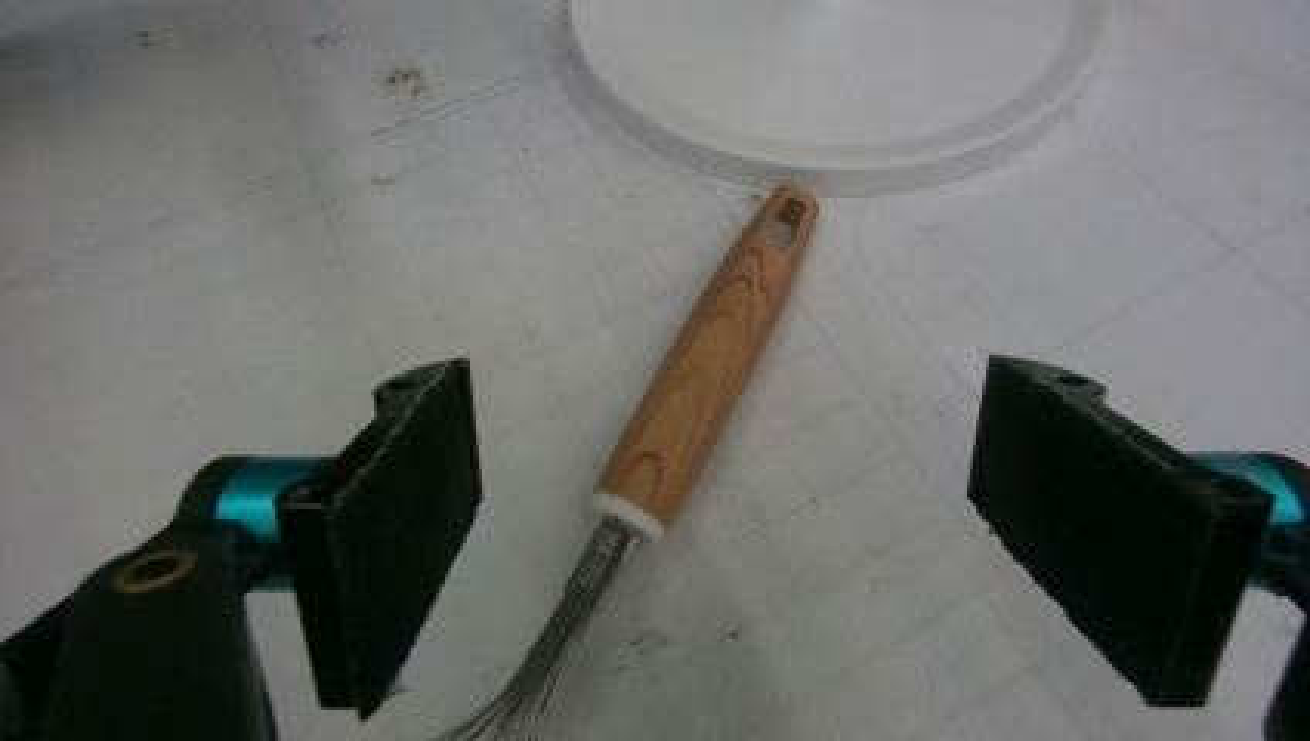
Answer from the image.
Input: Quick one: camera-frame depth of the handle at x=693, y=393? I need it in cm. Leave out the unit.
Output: 17.1
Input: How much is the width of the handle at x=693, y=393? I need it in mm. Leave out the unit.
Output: 22
